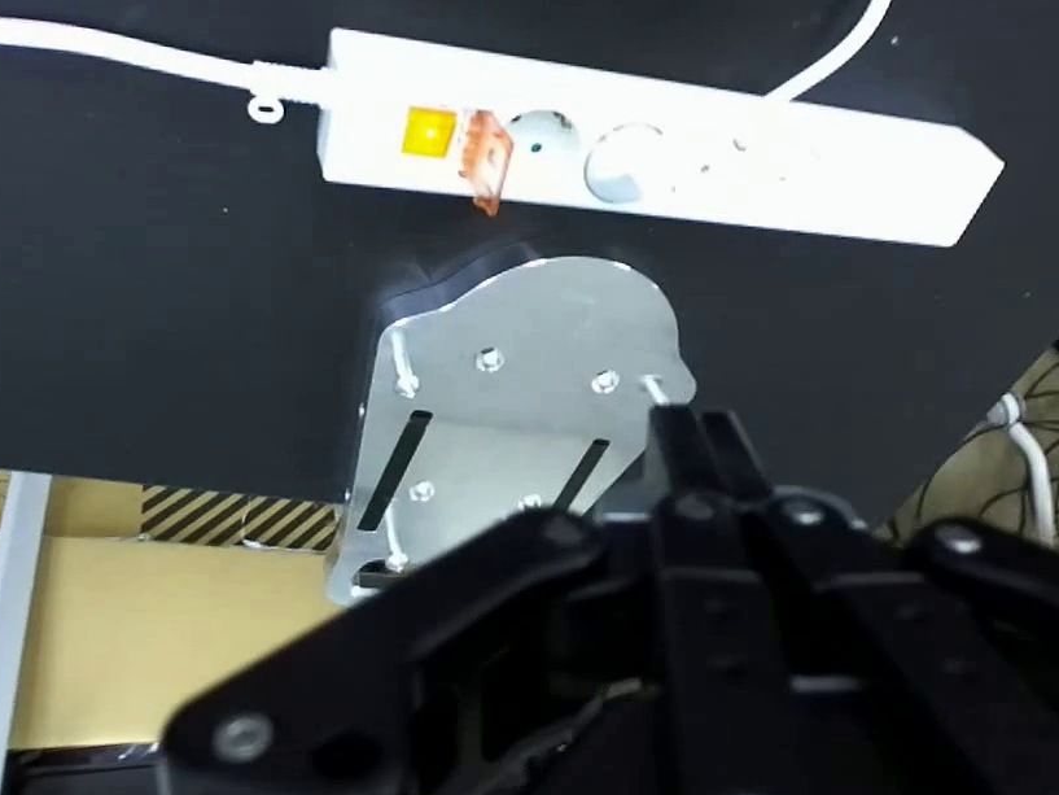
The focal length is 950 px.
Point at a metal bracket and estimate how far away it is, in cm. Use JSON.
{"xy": [533, 413], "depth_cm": 52.4}
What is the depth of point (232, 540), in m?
1.429
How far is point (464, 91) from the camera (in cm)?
37.5
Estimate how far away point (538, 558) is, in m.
0.114
